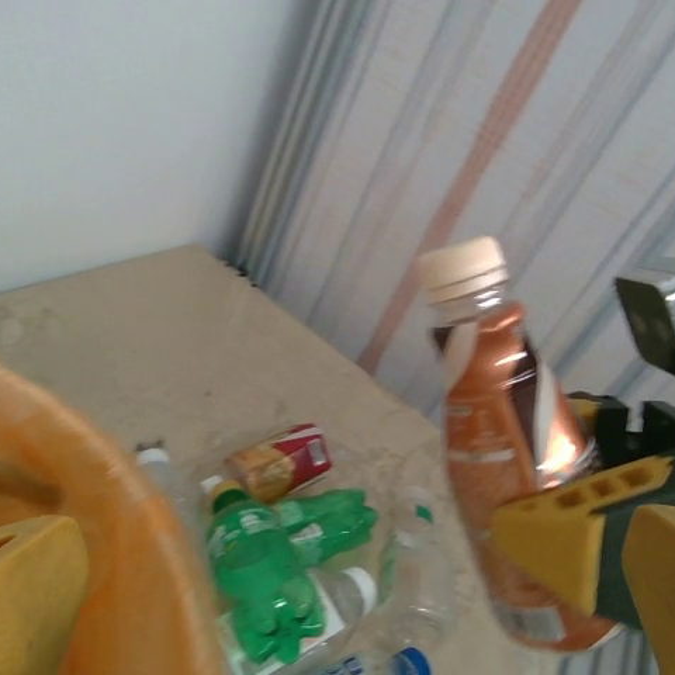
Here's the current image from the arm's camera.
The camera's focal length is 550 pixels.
Would an on-camera flash light the green bottle @ column 266, row 556 more strongly than the brown bottle @ column 505, row 422?
Answer: No
Rotate the picture so its left edge becomes the top. Is the brown bottle @ column 505, row 422 now above or below the green bottle @ column 266, row 556?
Answer: Below
From the camera's spot, on which side of the green bottle @ column 266, row 556 should I tell someone to look for the brown bottle @ column 505, row 422, right or left?
Answer: Right
If the camera's view of one object were obstructed by the other after lining them up, which would be getting obstructed, the green bottle @ column 266, row 556 or the brown bottle @ column 505, row 422?
Answer: The green bottle
